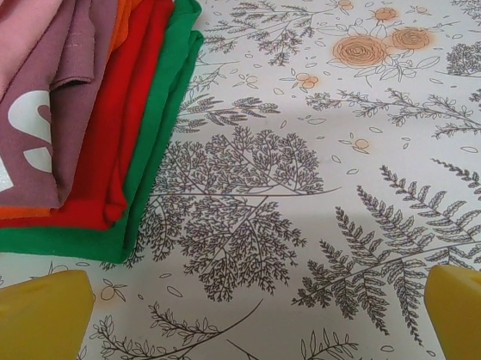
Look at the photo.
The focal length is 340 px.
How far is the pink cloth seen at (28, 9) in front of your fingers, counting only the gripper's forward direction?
Looks like 7.6 centimetres.
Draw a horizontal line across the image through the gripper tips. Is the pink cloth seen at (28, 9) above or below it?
The pink cloth seen at (28, 9) appears above the gripper tips in the image.
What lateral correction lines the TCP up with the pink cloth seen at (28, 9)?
Around 9.1 centimetres to the left.
